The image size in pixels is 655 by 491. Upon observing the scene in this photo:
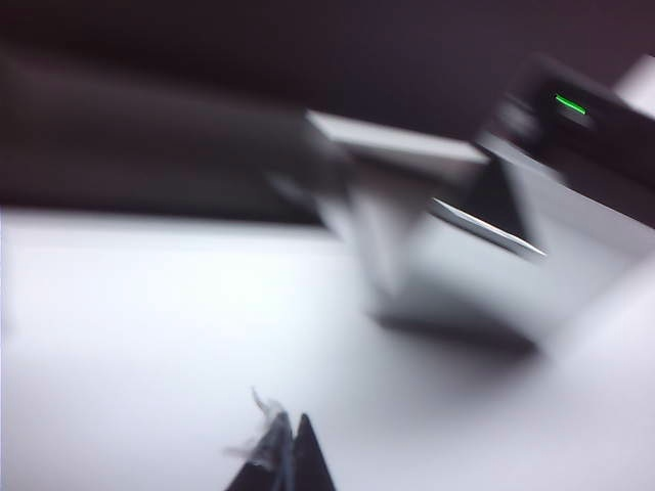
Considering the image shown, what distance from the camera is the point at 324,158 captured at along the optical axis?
51.4 centimetres

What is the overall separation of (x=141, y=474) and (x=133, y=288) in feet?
0.41

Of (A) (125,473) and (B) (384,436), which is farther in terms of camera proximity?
(B) (384,436)

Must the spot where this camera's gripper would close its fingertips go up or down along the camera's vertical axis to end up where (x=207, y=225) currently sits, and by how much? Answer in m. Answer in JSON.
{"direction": "up", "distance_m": 0.056}

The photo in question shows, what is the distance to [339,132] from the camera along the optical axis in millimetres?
544

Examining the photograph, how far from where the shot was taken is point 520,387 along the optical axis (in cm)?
42.2

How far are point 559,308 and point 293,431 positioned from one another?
13.36 inches

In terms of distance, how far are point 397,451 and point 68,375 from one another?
22.5 centimetres

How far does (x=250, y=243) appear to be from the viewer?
399 millimetres

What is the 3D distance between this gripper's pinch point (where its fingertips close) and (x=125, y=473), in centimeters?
22.4

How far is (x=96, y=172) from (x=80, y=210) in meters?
0.04

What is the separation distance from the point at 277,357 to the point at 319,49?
285mm

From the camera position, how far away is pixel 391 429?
34.6cm

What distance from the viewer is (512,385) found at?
420 mm

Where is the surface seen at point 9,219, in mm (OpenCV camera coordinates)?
(-227, -19, 324)

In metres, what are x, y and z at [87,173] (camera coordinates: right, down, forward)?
(-0.198, -0.059, 0.372)

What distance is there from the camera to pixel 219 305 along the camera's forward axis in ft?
1.16

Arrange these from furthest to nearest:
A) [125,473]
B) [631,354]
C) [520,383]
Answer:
[631,354] > [520,383] > [125,473]

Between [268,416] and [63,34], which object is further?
[63,34]

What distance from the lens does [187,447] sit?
286 mm

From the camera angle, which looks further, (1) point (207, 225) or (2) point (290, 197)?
(2) point (290, 197)

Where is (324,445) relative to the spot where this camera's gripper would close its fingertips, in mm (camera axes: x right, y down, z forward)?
(2, 98, 224)

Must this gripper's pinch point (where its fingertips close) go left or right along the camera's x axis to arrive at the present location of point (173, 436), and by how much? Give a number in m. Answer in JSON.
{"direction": "left", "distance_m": 0.091}

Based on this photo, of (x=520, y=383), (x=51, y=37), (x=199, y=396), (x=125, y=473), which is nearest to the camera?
(x=125, y=473)

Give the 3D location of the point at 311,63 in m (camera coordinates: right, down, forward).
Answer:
(-0.024, -0.176, 0.447)

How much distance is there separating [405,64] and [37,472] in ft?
1.46

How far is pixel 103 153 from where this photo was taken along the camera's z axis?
0.39 meters
